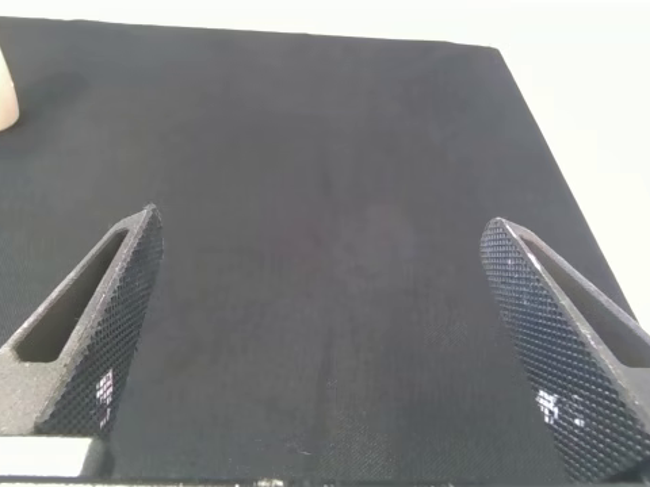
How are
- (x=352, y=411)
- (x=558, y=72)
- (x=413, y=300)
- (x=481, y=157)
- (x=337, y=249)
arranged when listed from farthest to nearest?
(x=558, y=72)
(x=481, y=157)
(x=337, y=249)
(x=413, y=300)
(x=352, y=411)

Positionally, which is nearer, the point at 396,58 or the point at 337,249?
the point at 337,249

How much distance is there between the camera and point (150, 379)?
0.299 metres

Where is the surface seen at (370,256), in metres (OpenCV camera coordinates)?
(0.038, 0.011, 0.388)

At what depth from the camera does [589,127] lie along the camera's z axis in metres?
0.551

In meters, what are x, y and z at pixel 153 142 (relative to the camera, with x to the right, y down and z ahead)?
(-0.181, -0.107, 0.452)

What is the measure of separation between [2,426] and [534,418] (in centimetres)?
32.7

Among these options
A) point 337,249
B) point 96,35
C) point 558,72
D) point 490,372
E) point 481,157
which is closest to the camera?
point 490,372

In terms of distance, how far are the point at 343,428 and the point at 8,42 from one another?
639 mm

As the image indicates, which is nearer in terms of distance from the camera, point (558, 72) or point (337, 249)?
point (337, 249)

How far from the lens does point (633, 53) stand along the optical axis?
0.655 m

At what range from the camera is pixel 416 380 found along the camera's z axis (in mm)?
322

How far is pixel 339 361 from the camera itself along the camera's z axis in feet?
1.061

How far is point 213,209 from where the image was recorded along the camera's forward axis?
40.3 cm

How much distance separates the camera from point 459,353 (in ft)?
1.112

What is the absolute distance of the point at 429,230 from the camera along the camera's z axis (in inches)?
16.34

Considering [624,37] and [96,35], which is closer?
[96,35]

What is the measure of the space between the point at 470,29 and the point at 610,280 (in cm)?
43.5

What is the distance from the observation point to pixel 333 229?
15.89 inches

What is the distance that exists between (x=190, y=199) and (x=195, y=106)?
0.495 ft

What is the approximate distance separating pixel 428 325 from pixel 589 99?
0.433 metres

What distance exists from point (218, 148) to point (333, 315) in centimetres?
22.6

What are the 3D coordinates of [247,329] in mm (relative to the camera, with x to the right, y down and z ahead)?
(-60, 65, 331)
